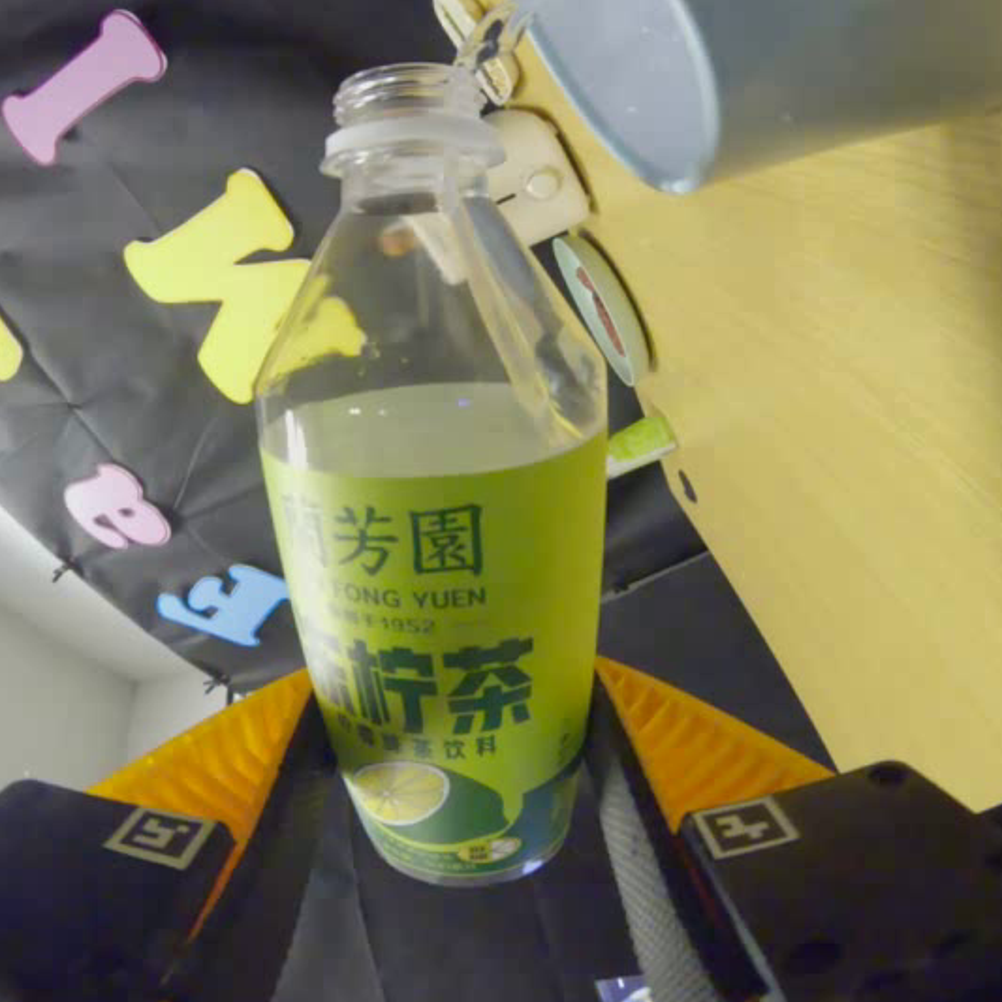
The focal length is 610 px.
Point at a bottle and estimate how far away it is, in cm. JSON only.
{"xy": [431, 405], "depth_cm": 8.4}
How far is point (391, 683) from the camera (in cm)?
9.1
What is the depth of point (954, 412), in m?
0.186
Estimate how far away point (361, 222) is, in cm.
9.4
